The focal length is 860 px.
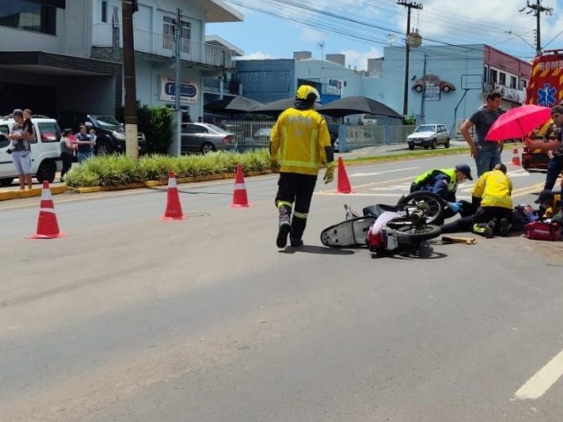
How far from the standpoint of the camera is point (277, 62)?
6204 centimetres

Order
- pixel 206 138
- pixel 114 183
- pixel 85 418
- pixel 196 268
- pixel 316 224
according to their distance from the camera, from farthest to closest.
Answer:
1. pixel 206 138
2. pixel 114 183
3. pixel 316 224
4. pixel 196 268
5. pixel 85 418

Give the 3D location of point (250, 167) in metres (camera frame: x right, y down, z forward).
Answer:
(-0.86, -1.23, 24.65)

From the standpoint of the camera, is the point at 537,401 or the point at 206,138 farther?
the point at 206,138

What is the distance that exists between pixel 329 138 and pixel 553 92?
742cm

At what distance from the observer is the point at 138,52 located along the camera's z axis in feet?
119

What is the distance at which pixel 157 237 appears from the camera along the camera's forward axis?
423 inches

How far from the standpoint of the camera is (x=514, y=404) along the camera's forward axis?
4.40 metres

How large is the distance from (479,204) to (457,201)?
0.70 metres

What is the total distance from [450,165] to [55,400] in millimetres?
25935

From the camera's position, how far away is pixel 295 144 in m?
9.21

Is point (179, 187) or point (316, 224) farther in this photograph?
point (179, 187)

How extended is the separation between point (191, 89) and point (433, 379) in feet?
122

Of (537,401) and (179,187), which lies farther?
(179,187)

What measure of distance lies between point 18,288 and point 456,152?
32338 millimetres

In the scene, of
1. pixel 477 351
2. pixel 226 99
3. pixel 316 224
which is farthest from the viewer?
pixel 226 99

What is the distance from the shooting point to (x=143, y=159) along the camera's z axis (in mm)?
20989

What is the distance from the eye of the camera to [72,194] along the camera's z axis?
18.7 m

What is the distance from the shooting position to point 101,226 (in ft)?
39.2

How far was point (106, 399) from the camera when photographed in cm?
464

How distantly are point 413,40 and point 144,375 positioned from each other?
52.7 metres

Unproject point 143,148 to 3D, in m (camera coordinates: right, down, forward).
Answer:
(-5.01, -2.29, 31.98)

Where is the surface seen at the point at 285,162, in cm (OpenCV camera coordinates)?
(5, -52, 928)
